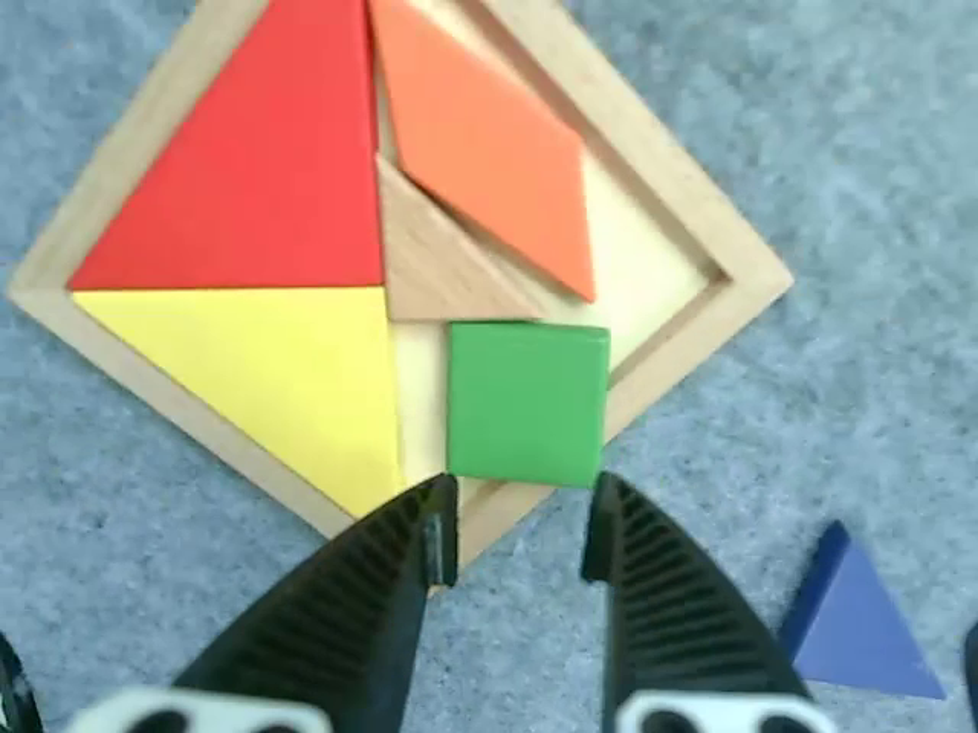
Q1. Ignore everything else; how wide is the green square? Answer in a sentence.
A1. I'd say 0.035 meters.

Q2. Where along the depth axis is the yellow triangle at (x=294, y=362), counting from the camera? Tell me briefly.
A2. 0.154 meters or so.

Q3. How far does the camera sit from the red triangle at (x=260, y=194)? Tell me briefly.
A3. Depth: 0.140 meters.

Q4. What's the depth to the green square? Answer in a sentence.
A4. The green square sits about 0.151 meters away.

